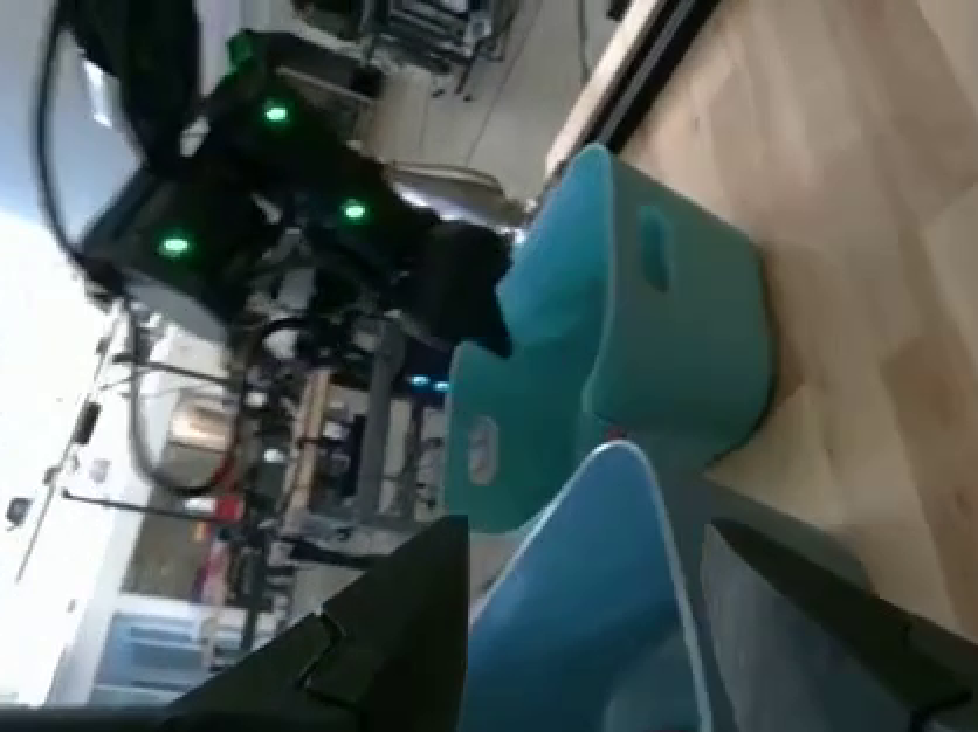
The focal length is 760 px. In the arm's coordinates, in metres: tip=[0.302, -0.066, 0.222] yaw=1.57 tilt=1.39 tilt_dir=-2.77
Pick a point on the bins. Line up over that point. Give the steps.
Bins: at (653, 305)
Spot straight below the gripper: right of the picture
Error right in the picture ≈ -0.095 m
Error up in the picture ≈ 0.261 m
Picture right, in the arm's axes = (cos(yaw), sin(yaw)) = (cos(1.57), sin(1.57)) = (0.001, 1.000)
Picture up, in the arm's axes = (-sin(yaw), cos(yaw)) = (-1.000, 0.001)
Move = error right * picture right + error up * picture up = -0.095 * (0.001, 1.000) + 0.261 * (-1.000, 0.001) = (-0.261, -0.095) m
Target = tip + move = (0.302, -0.066) + (-0.261, -0.095) = (0.041, -0.161) m
Distance to move = sqrt((-0.261)^2 + (-0.095)^2) = 0.278 m
Lined up before moving (within 0.02 m)? 0.278 >= 0.02, so no
